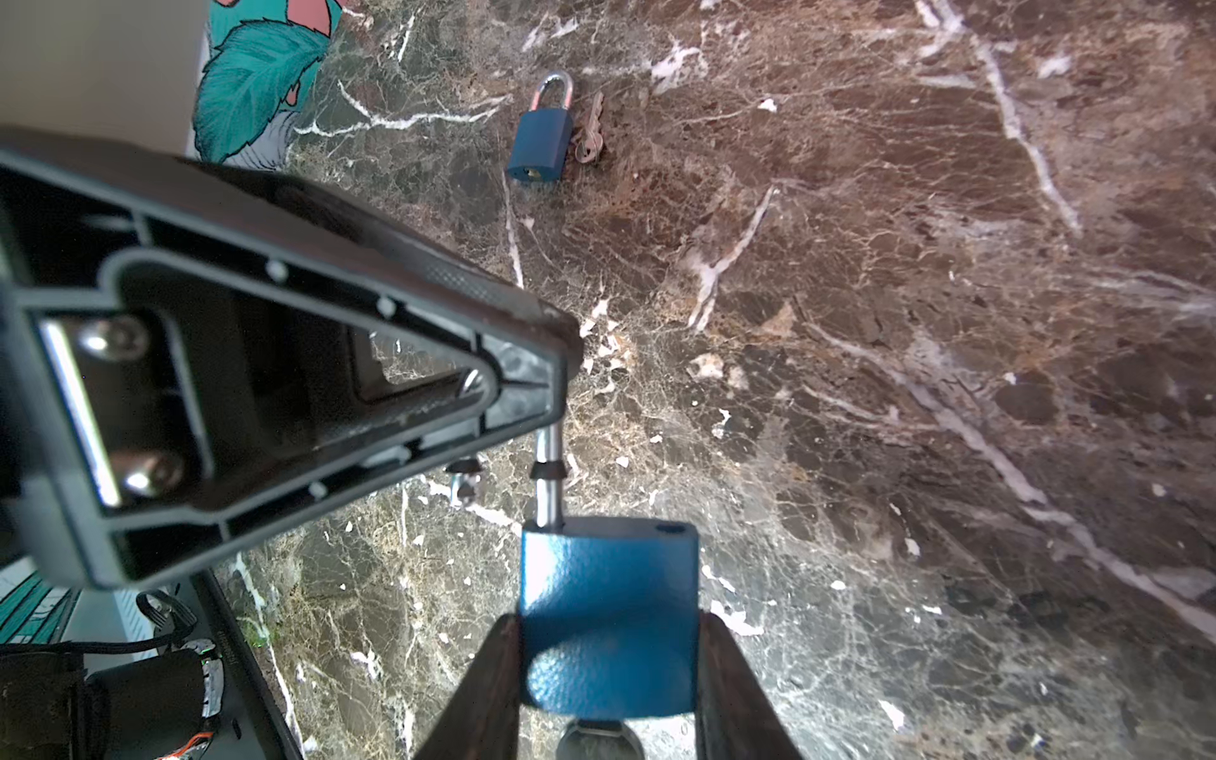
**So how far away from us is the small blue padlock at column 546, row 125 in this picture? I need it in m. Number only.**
0.253

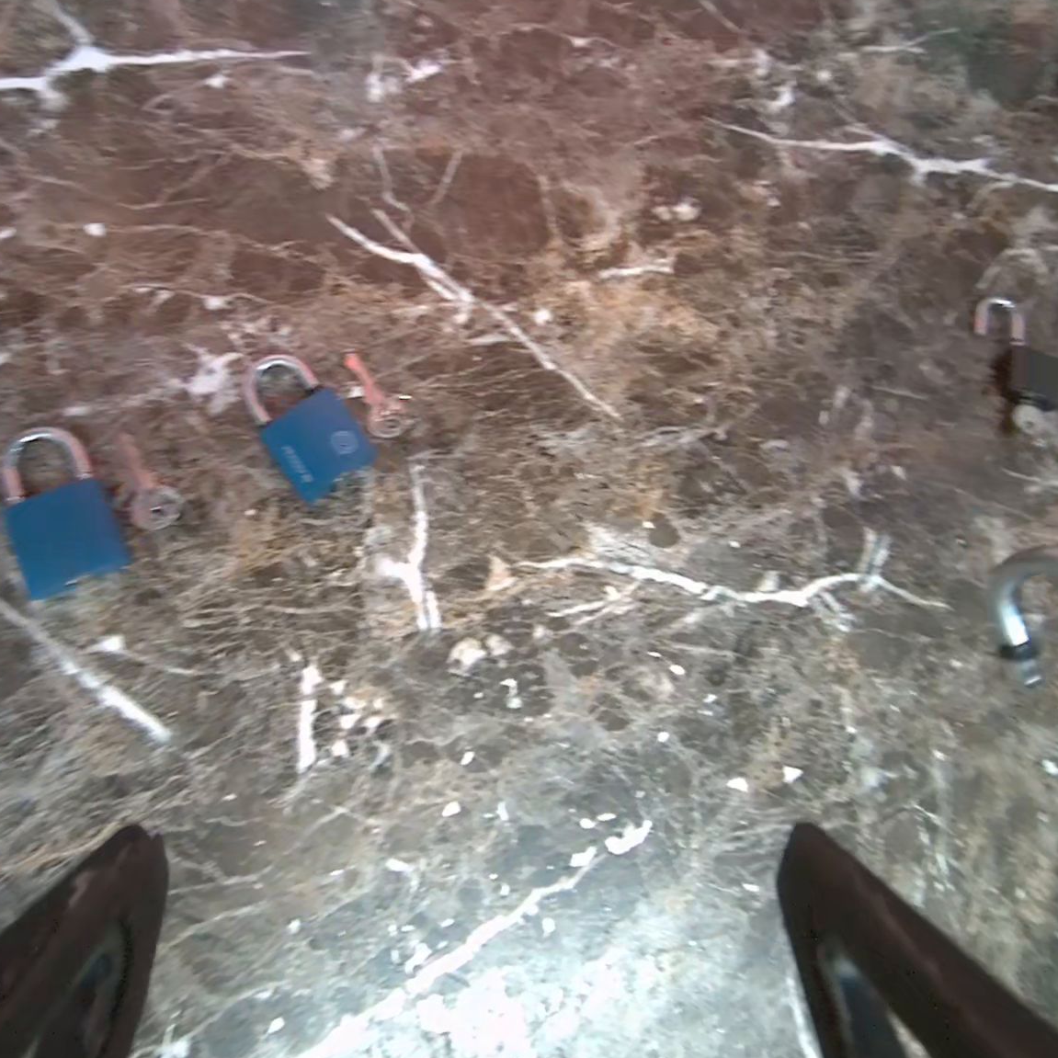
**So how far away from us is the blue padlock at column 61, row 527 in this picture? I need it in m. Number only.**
0.241

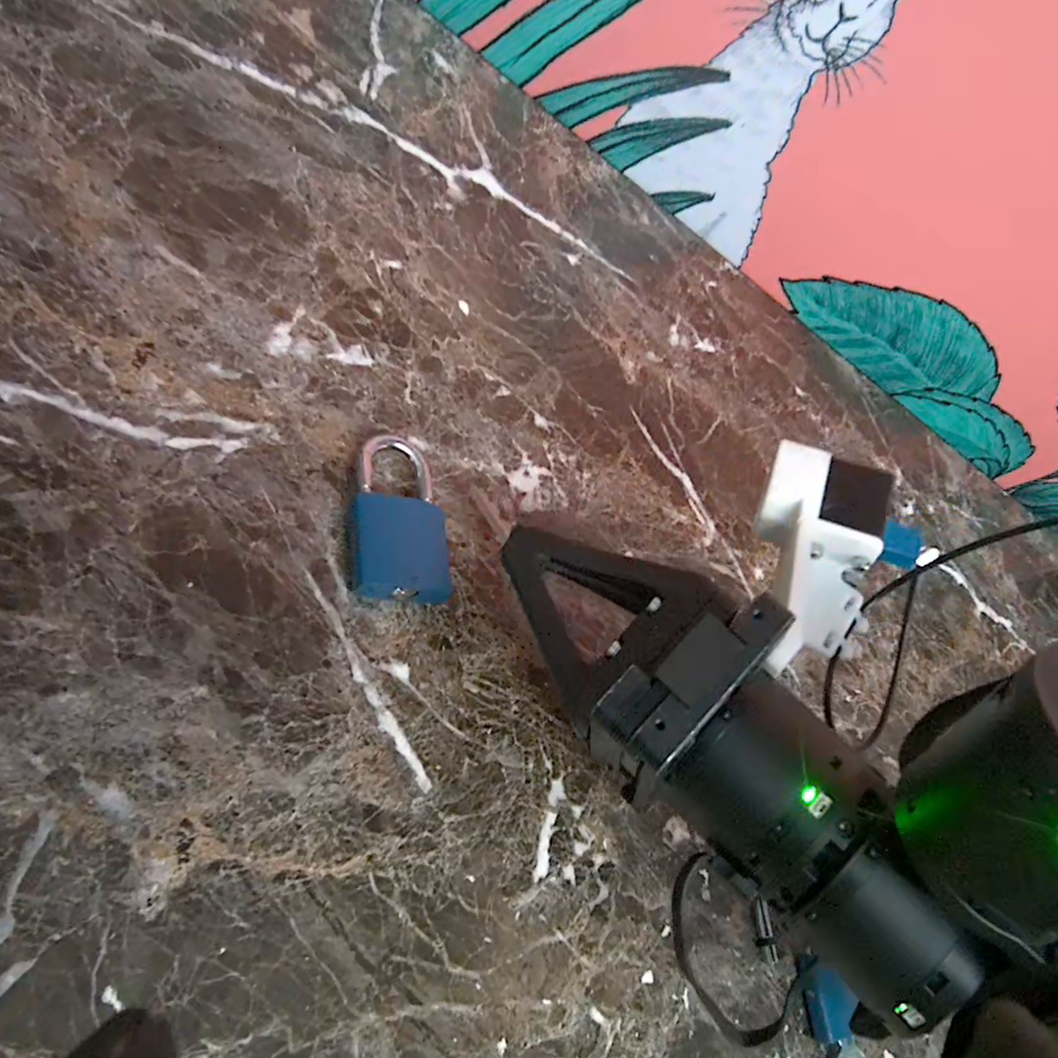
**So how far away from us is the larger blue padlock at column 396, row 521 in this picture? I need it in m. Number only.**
0.298

